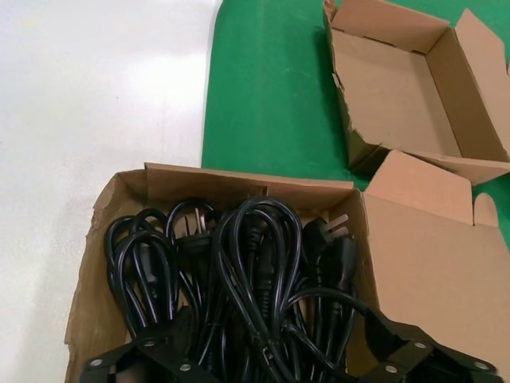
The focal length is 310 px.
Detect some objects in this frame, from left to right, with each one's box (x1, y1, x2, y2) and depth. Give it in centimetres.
- brown cardboard box: [65, 152, 510, 381]; 28.7 cm
- black power cable: [104, 197, 367, 383]; 20.2 cm
- brown cardboard box: [324, 0, 510, 184]; 45.6 cm

